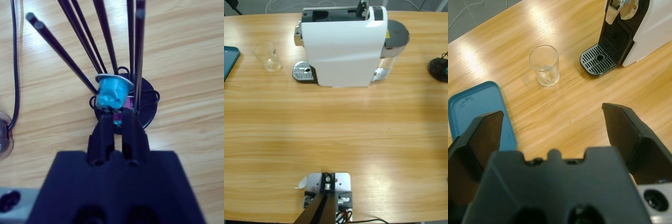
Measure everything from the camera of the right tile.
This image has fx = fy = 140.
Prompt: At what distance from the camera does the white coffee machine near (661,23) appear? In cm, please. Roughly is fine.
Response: 29

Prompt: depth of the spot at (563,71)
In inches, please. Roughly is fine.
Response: 16

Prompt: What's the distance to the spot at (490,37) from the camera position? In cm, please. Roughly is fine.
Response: 47

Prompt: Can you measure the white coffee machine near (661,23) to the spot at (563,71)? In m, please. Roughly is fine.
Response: 0.24

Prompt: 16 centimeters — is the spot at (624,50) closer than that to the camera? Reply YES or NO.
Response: NO

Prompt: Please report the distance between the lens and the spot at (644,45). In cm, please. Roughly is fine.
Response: 34

